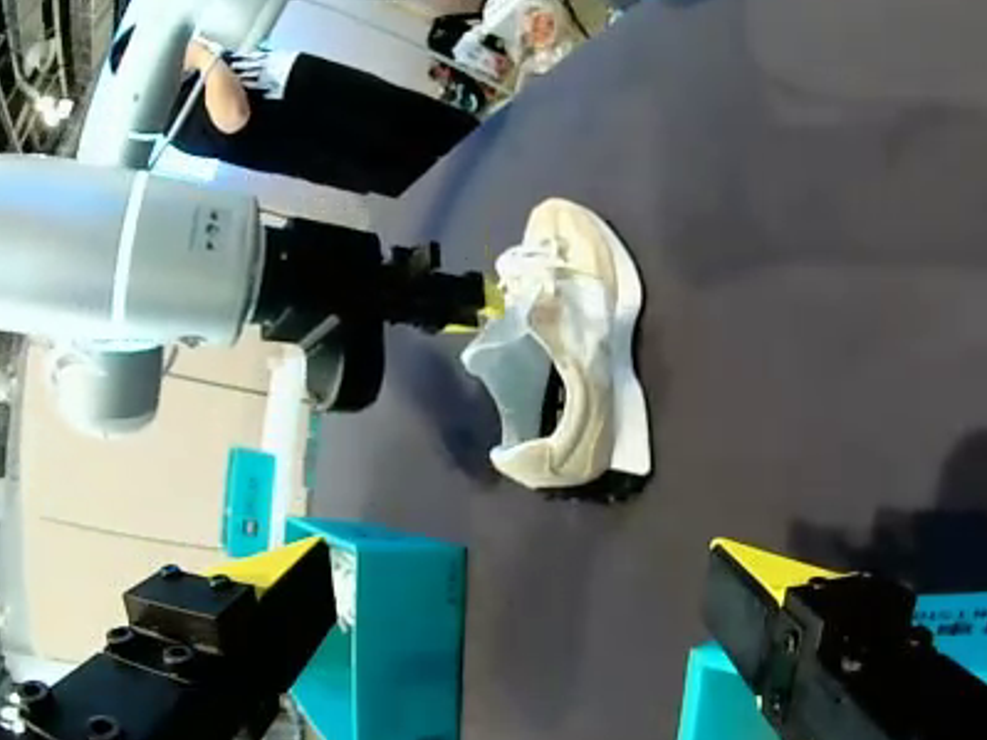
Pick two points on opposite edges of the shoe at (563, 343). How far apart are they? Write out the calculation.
True size ≈ 13.6 cm
Endpoints: (468, 347), (631, 341)
Apparent size = √((631 - 468)² + (347 - 341)²) = 163 px
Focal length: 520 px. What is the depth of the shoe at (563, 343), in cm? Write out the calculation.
Depth = focal length · true size / apparent size = 520 · 13.6 / 163 = 43.4 cm
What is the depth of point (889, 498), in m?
0.25
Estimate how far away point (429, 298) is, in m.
0.35
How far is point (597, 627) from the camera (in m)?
0.41
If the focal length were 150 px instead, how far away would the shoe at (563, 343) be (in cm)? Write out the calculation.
Depth = focal length · true size / apparent size = 150 · 13.6 / 163 = 12.5 cm
